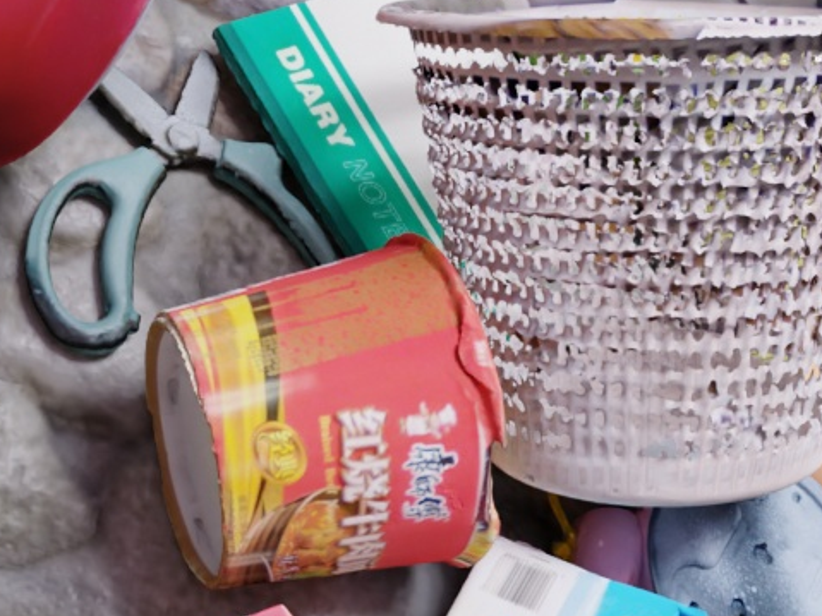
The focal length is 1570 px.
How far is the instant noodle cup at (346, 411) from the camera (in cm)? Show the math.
Endpoints: (148, 406), (503, 406)
True size ≈ 14.0 cm
Size in pixels = 503 - 148 = 355 px
Distance = focal length * true size / size in pixels = 1570 * 14.0 / 355 = 61.9 cm
